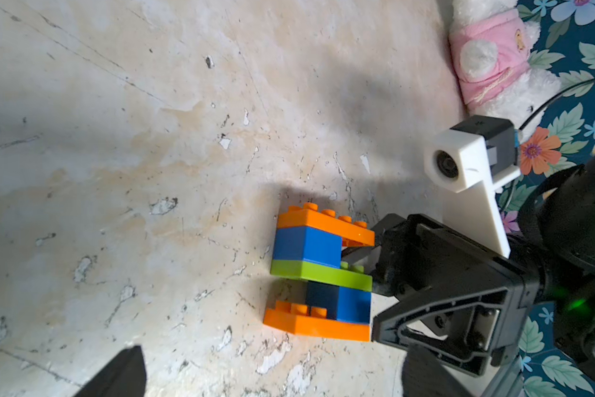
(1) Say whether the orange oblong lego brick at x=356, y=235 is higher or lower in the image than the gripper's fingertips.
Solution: The orange oblong lego brick at x=356, y=235 is higher in the image.
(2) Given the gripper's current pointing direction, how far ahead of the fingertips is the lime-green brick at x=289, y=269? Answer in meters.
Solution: 0.090 meters ahead.
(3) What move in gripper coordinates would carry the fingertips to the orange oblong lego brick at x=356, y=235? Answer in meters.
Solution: You'd move 0.054 meters right, 0.042 meters down and 0.119 meters forward.
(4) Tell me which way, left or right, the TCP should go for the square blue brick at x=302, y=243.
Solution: I'd say right.
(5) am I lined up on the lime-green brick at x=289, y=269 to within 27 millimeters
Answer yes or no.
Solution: no
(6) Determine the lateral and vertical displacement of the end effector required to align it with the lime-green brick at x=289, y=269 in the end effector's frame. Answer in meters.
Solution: To line the gripper up with the lime-green brick at x=289, y=269 in its own frame, it should move 0.007 meters right and 0.045 meters down.
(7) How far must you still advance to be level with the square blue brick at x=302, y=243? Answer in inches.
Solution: 3.8 inches or so.
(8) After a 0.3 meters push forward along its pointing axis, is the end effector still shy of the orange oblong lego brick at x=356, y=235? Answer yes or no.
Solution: no
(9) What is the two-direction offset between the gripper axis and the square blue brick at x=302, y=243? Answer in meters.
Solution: Aligning the claw with the square blue brick at x=302, y=243 in the tool frame takes 0.014 meters right and 0.030 meters down.
